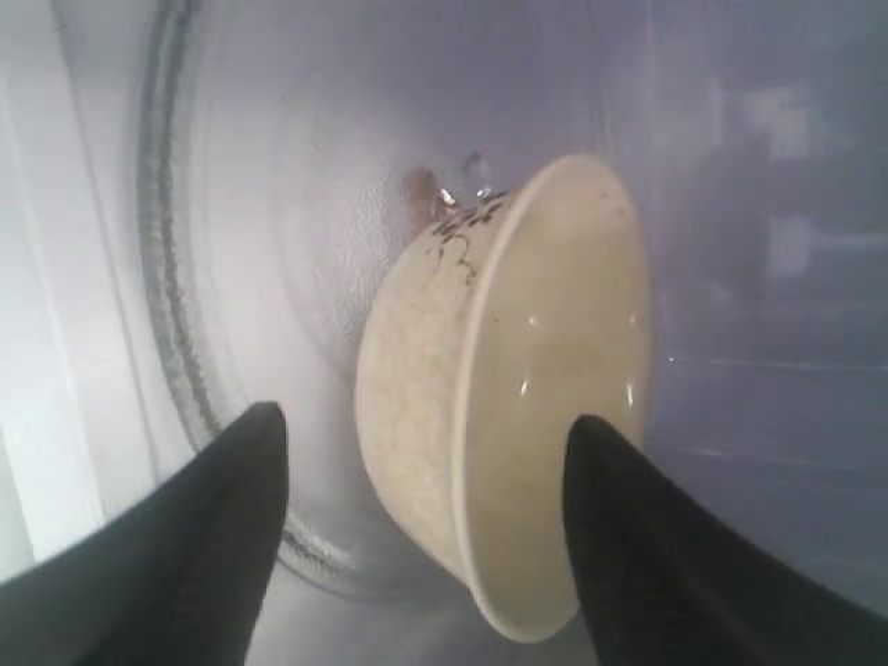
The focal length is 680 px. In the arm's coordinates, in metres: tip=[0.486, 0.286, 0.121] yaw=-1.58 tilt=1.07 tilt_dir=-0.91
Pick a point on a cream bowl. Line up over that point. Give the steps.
Cream bowl: at (527, 416)
Going straight down, the gripper lands at: (208, 473)
Error right in the picture ~ 0.096 m
Error up in the picture ~ 0.017 m
Picture right, in the arm's axes = (cos(yaw), sin(yaw)) = (cos(-1.58), sin(-1.58)) = (-0.009, -1.000)
Picture up, in the arm's axes = (-sin(yaw), cos(yaw)) = (1.000, -0.009)
Move = error right * picture right + error up * picture up = 0.096 * (-0.009, -1.000) + 0.017 * (1.000, -0.009) = (0.016, -0.096) m
Target = tip + move = (0.486, 0.286) + (0.016, -0.096) = (0.502, 0.190) m
Length of the move = sqrt(0.016**2 + (-0.096)**2) = 0.097 m
Already lined up (within 0.02 m)? 0.097 >= 0.02, so no
